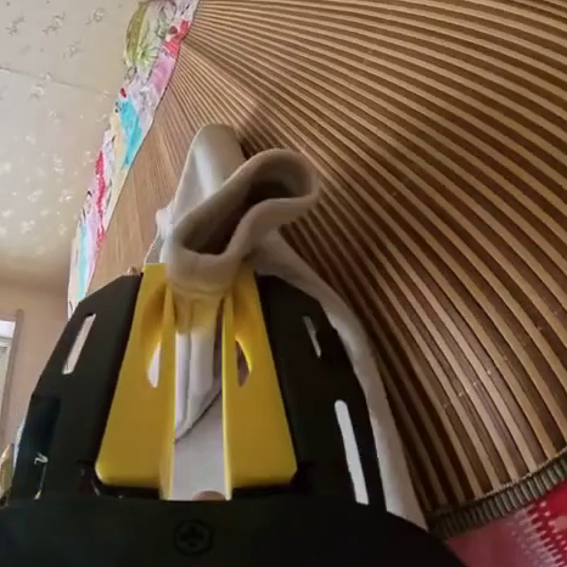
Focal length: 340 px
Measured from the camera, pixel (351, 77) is 23.7 centimetres away.
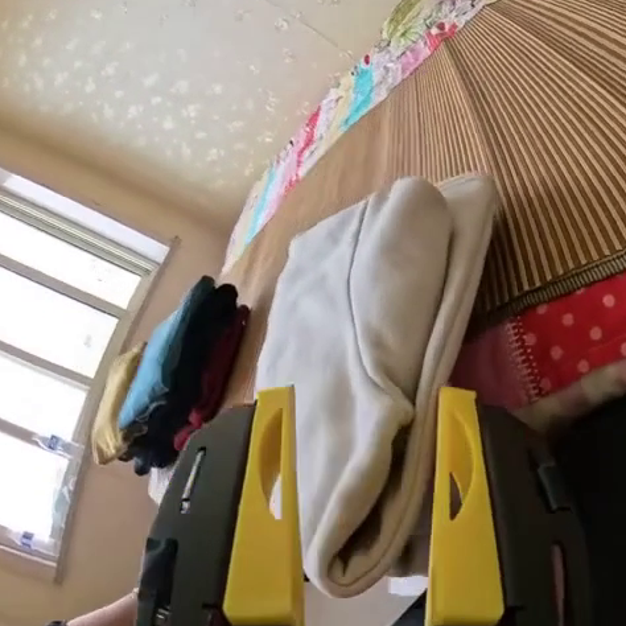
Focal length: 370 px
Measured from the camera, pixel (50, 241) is 210.4 centimetres away.
